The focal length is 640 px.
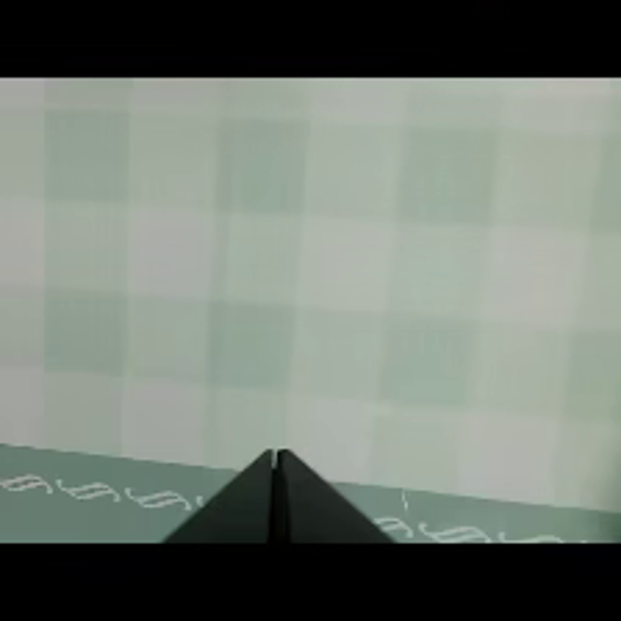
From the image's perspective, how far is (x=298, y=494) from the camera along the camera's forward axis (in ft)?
0.516

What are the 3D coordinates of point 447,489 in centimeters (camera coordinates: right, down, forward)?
(8.2, 6.7, 29.4)

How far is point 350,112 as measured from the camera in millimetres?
272

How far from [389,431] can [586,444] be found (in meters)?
0.086

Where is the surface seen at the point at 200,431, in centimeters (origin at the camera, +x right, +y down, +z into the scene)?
(-3.3, 4.1, 30.5)

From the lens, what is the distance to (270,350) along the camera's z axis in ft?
0.966

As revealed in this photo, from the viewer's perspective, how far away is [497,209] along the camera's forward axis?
10.64 inches

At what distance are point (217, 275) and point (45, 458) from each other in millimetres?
128

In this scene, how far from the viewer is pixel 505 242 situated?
0.894 ft

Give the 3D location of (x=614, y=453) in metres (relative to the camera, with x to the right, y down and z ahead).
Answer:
(0.152, 0.048, 0.282)

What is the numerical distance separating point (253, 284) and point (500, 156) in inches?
4.65

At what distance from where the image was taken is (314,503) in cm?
15.1

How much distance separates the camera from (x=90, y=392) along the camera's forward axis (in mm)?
309

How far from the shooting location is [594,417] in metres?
0.280

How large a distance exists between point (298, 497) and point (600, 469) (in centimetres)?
19.0

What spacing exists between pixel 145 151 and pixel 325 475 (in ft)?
0.562

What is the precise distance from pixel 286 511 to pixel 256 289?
144 mm

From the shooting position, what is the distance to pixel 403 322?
284 millimetres
